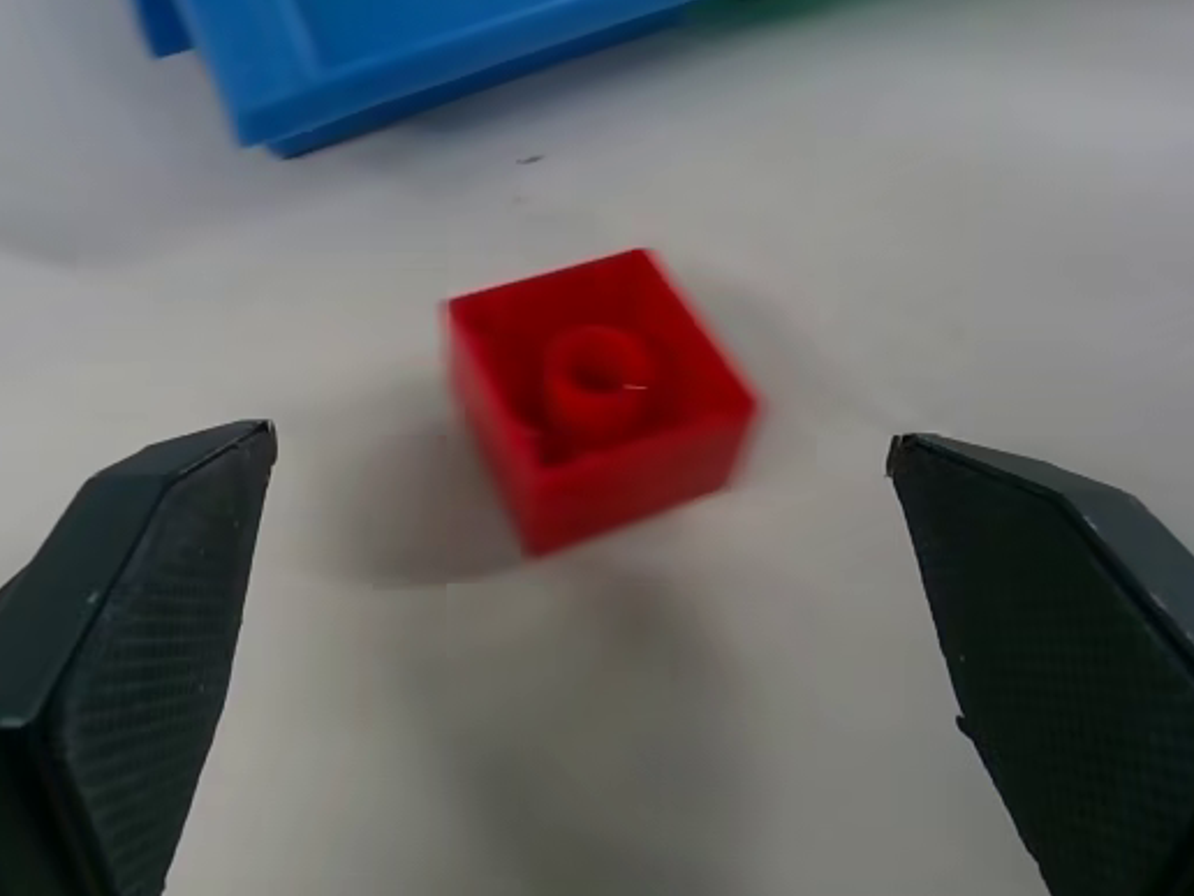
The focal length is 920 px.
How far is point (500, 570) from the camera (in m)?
0.125
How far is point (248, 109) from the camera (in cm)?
14.0
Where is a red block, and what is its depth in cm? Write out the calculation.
Location: (609, 415)
Endpoints: (560, 272), (649, 516)
Span in pixels = sqrt((649 - 560)^2 + (516 - 272)^2) = 260 px
Actual span ≈ 3.7 cm
Distance from the camera = focal length * actual span / span in pixels = 920 * 3.7 / 260 = 13.1 cm
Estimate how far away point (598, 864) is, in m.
0.101
